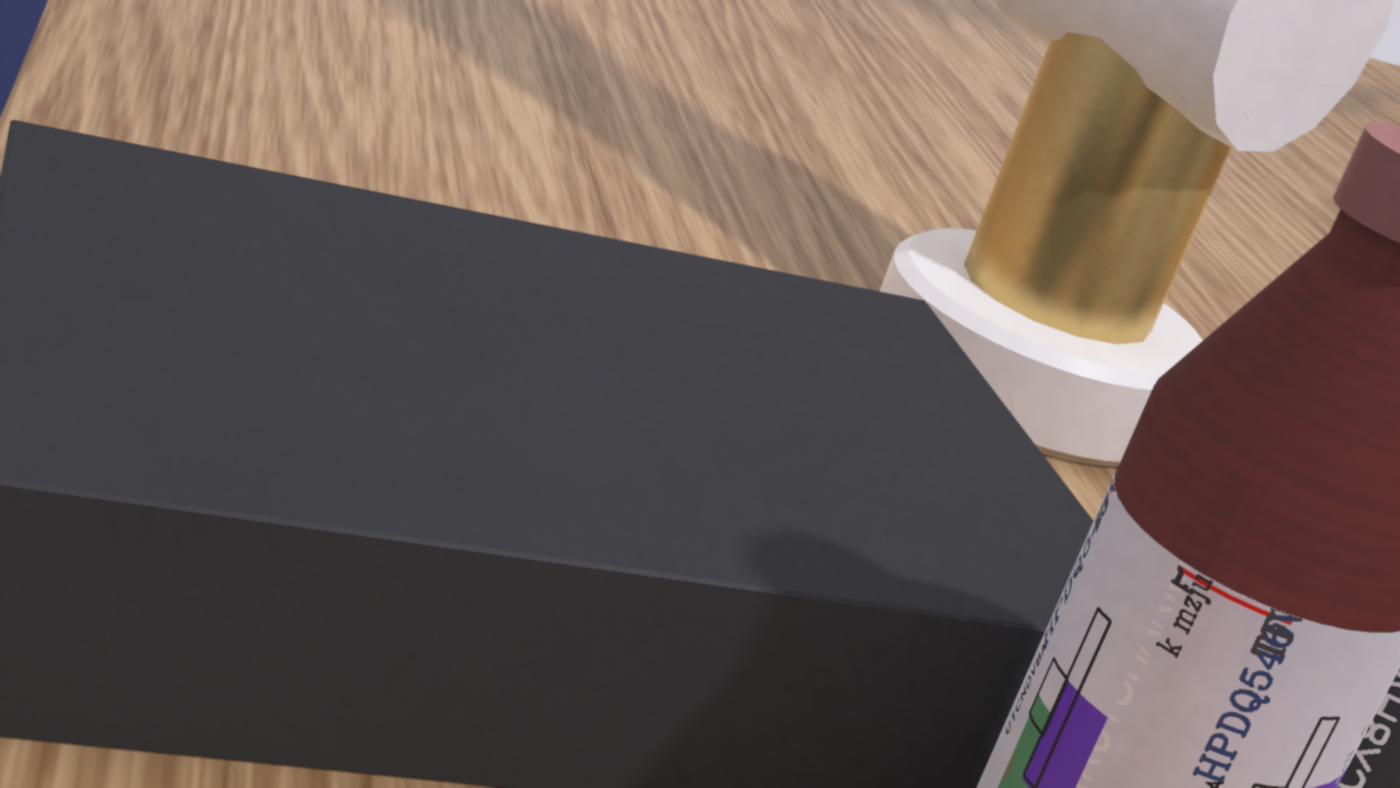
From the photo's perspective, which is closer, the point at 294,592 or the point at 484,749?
the point at 294,592

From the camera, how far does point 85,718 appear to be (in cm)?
39.8

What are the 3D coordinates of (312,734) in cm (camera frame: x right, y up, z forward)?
(-7.6, -6.7, 41.2)

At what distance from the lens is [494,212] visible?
28.54 inches

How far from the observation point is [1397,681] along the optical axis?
40.0cm

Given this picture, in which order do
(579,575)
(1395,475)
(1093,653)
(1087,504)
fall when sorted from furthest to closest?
1. (1087,504)
2. (579,575)
3. (1093,653)
4. (1395,475)

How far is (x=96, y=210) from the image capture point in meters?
0.49

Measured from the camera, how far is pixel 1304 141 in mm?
1241

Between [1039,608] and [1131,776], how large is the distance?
8.5 centimetres

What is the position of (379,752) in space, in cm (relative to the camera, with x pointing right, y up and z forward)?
(-6.4, -7.1, 41.8)

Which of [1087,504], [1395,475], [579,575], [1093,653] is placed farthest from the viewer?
[1087,504]

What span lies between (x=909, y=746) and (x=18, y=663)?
184mm

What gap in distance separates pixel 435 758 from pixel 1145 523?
152 millimetres

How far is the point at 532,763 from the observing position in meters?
0.43

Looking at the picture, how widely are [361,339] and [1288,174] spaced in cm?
79.7

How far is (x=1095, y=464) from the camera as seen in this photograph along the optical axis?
0.69m

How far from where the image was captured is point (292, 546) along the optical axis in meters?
0.39

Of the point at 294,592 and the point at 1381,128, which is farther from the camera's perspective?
the point at 294,592

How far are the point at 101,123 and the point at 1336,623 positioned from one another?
470 mm

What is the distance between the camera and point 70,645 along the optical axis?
0.39m

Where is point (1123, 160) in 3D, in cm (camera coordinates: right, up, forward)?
(13.4, 7.4, 66.2)

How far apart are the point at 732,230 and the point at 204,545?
420 millimetres
